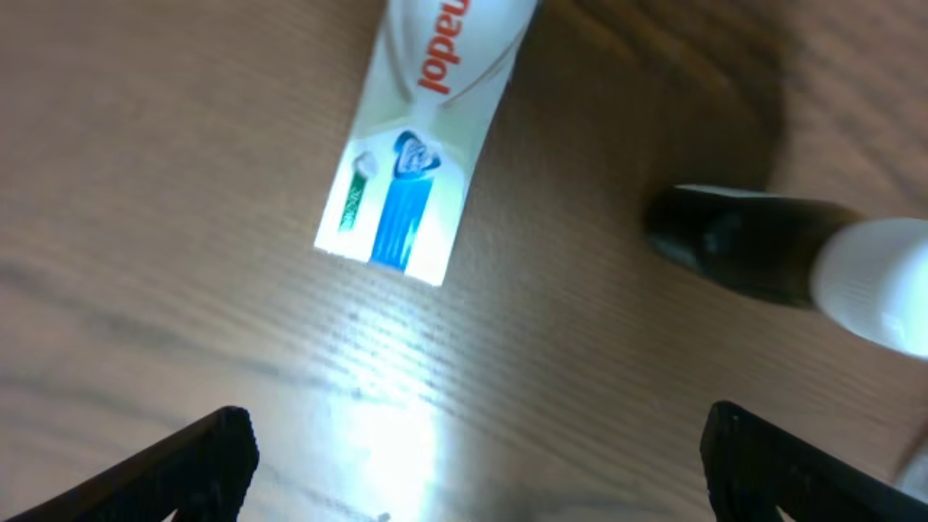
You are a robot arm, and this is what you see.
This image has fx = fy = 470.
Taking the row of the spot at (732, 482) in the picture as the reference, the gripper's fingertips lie above it.
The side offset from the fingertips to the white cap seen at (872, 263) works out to 9 cm to the right.
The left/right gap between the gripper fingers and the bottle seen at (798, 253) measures 9 cm to the right.
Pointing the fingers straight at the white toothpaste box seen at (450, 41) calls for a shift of 1 cm to the left and 7 cm up.
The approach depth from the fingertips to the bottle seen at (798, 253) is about 5 cm.
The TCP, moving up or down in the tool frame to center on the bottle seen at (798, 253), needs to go 2 cm up.
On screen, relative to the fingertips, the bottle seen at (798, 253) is higher.
